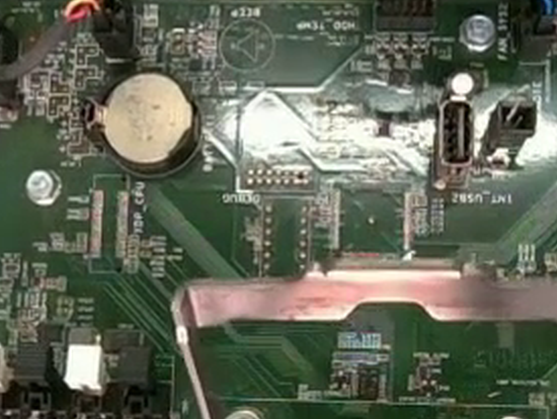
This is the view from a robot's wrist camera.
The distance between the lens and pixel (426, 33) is 7.2 inches.
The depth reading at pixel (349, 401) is 6.5 inches.
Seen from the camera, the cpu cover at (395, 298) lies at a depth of 6.5 inches.
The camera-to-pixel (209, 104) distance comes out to 7.2 inches.
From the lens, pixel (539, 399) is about 6.3 inches away.
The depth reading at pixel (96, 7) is 6.7 inches.
